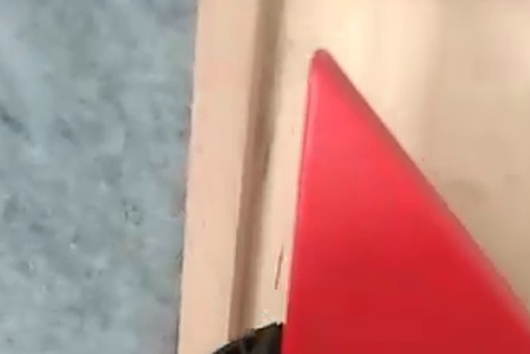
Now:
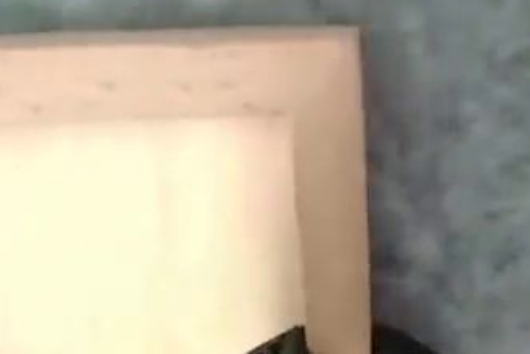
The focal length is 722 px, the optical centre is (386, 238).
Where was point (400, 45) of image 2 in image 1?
out of view
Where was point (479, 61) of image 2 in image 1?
out of view
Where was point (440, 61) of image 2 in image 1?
out of view
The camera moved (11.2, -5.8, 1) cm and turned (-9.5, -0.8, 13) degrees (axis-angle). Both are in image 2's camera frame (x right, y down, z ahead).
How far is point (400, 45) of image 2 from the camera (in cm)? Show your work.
Match in image 1: out of view, so can't triangulate
Estimated depth ≈ 10.2 cm
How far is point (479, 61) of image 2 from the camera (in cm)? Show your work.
Match in image 1: out of view, so can't triangulate
Estimated depth ≈ 10.2 cm
